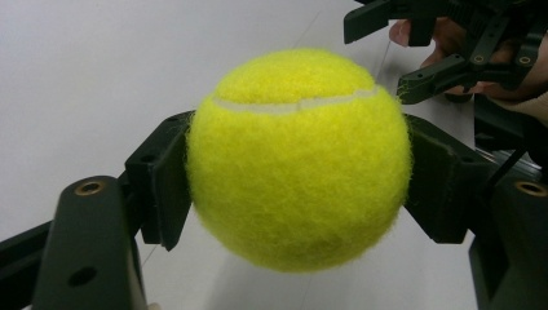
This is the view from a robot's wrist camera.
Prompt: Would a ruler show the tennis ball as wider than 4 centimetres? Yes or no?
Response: Yes

